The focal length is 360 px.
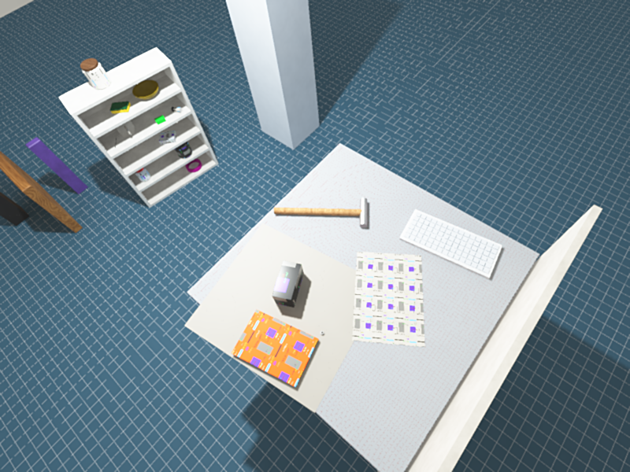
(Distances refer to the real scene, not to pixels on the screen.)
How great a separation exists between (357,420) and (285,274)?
0.455 m

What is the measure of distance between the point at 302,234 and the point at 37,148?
5.802 ft

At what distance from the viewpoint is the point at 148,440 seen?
1.644 metres

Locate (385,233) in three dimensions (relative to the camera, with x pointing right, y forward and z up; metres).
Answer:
(0.243, 1.256, 0.009)

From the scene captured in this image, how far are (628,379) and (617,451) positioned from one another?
31.4 cm

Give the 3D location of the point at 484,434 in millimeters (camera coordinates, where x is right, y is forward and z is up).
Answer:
(722, 1552, -846)

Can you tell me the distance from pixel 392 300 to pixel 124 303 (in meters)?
1.541

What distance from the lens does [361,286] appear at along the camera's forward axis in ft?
3.826

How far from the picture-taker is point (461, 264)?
1.162 meters

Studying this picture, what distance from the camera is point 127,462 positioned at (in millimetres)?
1607

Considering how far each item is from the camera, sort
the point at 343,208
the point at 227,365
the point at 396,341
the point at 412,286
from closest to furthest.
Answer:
the point at 396,341 < the point at 412,286 < the point at 343,208 < the point at 227,365

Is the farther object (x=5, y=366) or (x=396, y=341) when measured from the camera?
(x=5, y=366)

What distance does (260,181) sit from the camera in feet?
7.638

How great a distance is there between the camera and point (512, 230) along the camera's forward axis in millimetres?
2015

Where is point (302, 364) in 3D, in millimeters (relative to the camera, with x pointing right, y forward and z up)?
(-35, 1048, -370)

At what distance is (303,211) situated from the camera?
4.263ft

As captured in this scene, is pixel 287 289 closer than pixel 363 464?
Yes

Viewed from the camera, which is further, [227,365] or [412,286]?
[227,365]

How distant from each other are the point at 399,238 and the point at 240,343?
61.4 cm

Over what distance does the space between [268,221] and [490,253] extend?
75.1 cm

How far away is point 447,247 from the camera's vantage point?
3.912 feet

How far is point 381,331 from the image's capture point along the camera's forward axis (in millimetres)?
1091

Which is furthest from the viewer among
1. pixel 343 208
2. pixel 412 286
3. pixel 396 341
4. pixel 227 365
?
pixel 227 365
